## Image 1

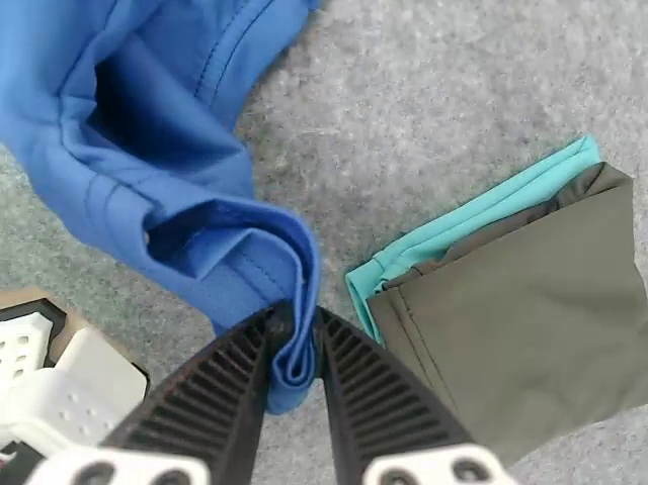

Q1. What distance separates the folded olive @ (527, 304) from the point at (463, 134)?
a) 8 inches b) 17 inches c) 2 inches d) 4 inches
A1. d) 4 inches

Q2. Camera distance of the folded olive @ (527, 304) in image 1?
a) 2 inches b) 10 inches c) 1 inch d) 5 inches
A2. b) 10 inches

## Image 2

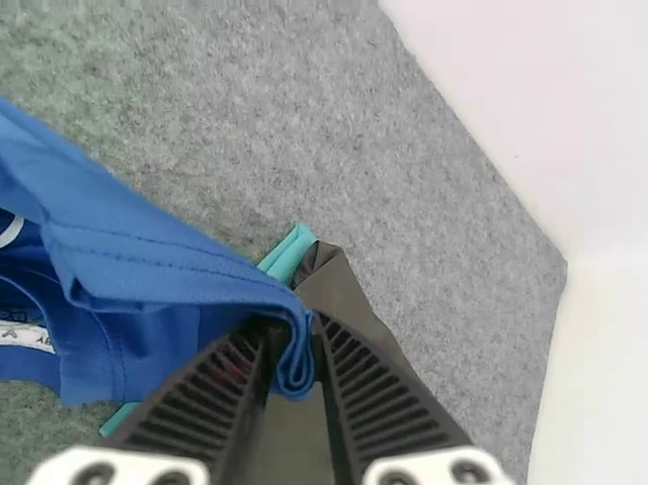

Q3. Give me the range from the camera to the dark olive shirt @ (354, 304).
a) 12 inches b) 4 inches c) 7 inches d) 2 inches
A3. a) 12 inches

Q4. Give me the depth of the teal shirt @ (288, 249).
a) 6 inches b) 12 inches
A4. b) 12 inches

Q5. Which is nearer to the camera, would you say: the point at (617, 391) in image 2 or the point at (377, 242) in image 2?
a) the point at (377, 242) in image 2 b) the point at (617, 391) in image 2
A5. a) the point at (377, 242) in image 2

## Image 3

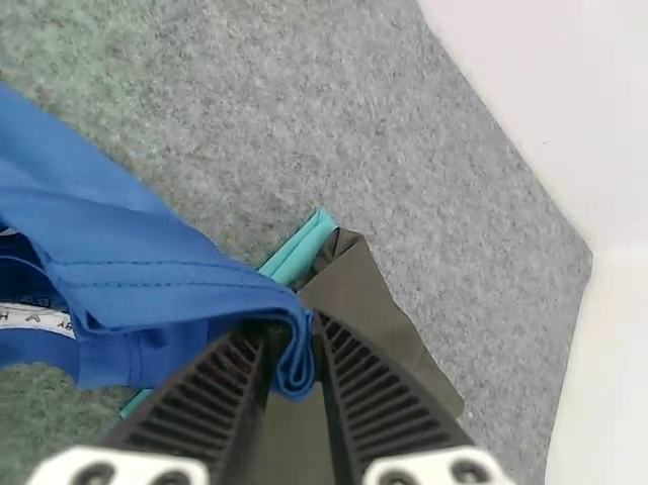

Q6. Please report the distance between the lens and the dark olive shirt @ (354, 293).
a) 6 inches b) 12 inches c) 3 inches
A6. b) 12 inches

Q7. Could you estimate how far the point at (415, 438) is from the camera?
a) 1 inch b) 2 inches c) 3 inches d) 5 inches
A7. c) 3 inches

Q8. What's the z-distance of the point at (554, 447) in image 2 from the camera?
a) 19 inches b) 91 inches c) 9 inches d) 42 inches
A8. a) 19 inches

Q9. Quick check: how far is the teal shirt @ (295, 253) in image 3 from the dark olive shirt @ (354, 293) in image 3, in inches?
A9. 2 inches

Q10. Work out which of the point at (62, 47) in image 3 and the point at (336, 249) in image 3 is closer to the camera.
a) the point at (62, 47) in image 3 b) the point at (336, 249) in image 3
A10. a) the point at (62, 47) in image 3

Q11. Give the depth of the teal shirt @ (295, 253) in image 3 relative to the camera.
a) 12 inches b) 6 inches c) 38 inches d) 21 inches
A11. a) 12 inches

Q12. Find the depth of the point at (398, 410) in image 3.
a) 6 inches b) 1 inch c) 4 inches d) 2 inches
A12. c) 4 inches

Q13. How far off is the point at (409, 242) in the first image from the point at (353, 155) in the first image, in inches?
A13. 2 inches

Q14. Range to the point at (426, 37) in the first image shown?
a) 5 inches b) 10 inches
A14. b) 10 inches

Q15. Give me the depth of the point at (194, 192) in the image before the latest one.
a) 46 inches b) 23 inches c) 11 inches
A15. c) 11 inches

